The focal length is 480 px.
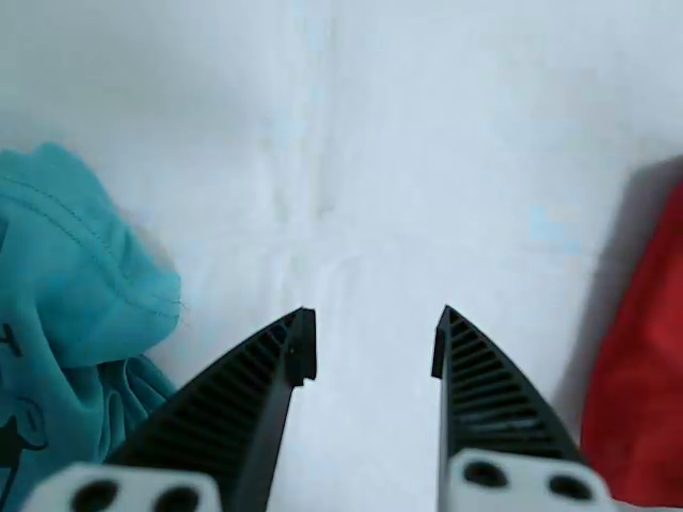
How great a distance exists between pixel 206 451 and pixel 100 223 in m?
0.132

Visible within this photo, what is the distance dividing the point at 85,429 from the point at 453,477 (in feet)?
0.584

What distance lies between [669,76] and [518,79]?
0.060m

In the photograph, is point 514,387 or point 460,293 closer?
point 514,387

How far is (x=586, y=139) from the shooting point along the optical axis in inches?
7.79

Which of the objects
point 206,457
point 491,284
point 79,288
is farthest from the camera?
point 491,284

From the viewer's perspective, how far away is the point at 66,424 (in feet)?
0.637

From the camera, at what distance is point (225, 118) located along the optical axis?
0.196 m

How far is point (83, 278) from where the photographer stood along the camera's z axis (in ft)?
0.599

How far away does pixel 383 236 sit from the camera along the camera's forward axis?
21.0 centimetres

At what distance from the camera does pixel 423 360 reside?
227mm

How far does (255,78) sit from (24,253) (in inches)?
4.15

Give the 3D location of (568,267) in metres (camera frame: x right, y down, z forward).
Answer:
(0.099, 0.005, 0.214)

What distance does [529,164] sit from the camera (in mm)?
201

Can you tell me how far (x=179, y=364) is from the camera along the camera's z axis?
228 mm

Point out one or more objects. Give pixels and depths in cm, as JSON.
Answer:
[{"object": "teal shirt", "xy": [75, 268], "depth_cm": 18.0}]

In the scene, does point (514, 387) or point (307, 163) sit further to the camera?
point (307, 163)

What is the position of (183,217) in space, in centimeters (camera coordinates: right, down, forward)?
(-6.9, -1.7, 20.8)
